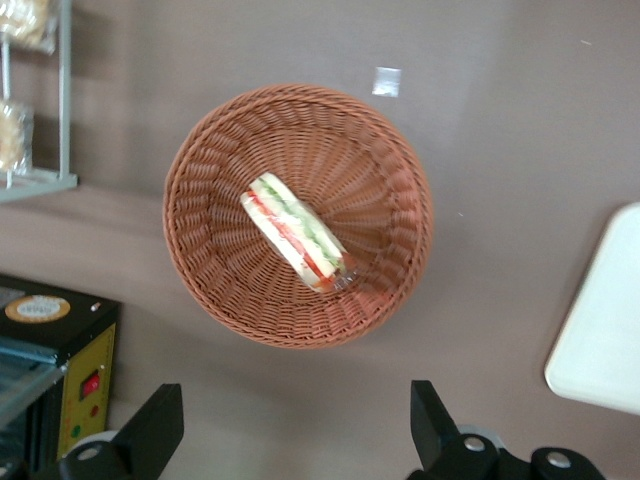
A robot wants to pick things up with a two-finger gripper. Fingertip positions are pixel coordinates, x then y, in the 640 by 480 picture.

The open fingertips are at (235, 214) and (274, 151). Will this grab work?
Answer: No

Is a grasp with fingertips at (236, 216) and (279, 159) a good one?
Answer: No

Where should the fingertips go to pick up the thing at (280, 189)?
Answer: [[284, 280], [338, 216]]

